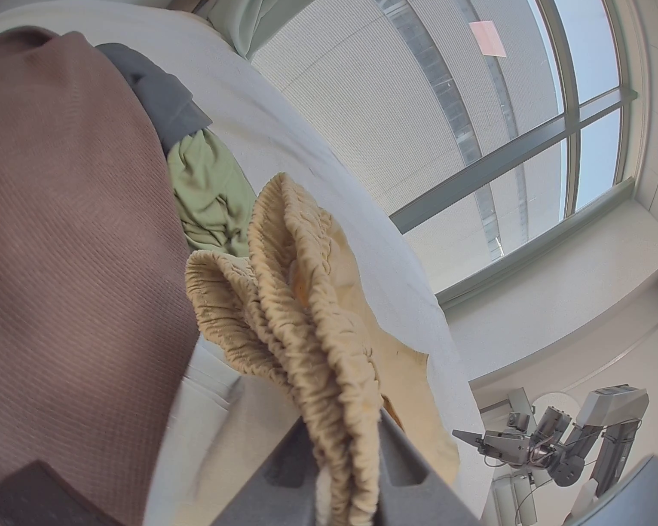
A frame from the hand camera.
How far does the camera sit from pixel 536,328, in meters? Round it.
1.4
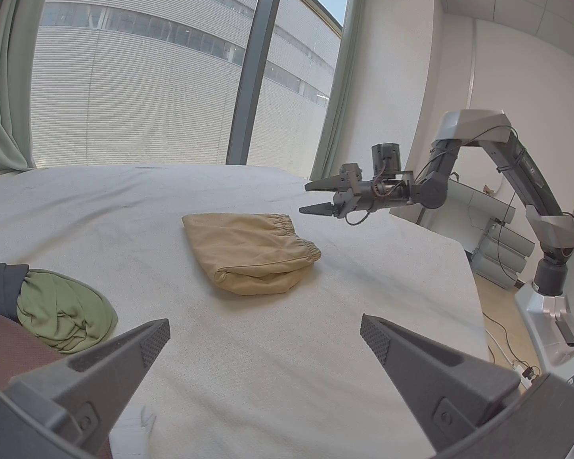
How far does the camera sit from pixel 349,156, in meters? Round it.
2.0
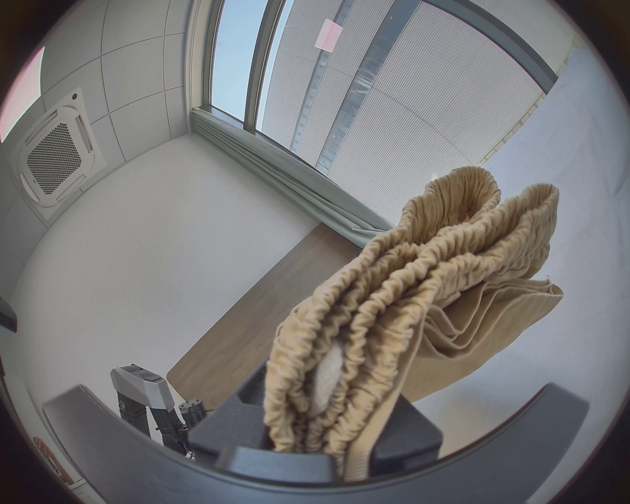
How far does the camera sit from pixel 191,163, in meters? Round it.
1.3
